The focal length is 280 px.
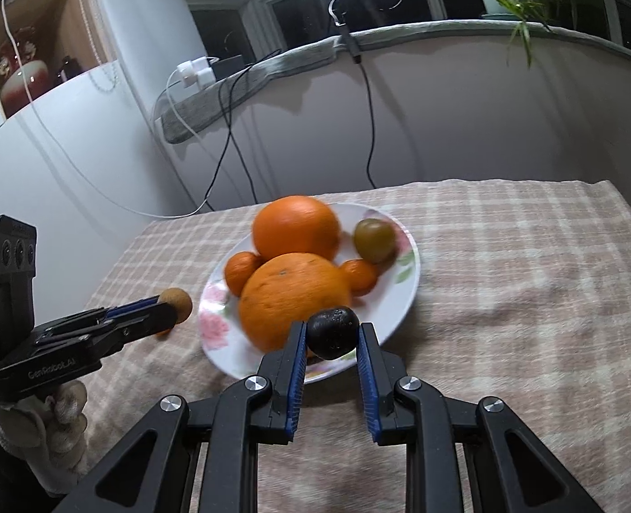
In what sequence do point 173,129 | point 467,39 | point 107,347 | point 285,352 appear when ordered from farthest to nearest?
point 173,129 > point 467,39 > point 107,347 > point 285,352

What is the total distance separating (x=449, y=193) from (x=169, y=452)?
311 mm

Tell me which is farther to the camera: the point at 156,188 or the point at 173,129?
the point at 156,188

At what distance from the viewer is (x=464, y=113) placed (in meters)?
0.343

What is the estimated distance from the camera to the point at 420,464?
4.7cm

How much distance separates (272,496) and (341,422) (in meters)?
0.065

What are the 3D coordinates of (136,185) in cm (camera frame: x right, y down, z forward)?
(-39.7, -15.6, 50.8)

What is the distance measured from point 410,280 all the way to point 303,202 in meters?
0.100

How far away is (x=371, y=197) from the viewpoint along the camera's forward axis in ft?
1.033

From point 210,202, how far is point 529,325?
0.673 meters

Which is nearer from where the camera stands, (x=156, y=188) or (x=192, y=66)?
(x=192, y=66)

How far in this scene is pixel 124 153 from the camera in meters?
0.471

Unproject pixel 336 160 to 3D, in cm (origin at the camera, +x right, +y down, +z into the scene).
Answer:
(3.7, -17.2, 47.8)

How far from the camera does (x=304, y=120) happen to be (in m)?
0.438

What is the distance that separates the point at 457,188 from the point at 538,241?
0.377ft

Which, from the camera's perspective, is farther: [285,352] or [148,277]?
[148,277]

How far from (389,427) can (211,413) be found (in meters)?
0.051

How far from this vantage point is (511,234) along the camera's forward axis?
0.204 metres

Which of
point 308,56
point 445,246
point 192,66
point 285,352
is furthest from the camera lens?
point 192,66

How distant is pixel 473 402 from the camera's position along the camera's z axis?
12.5 centimetres

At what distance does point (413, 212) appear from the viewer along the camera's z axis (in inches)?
10.64

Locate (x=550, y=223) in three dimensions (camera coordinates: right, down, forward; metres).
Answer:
(0.223, -0.033, 0.193)

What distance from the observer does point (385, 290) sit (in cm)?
18.7
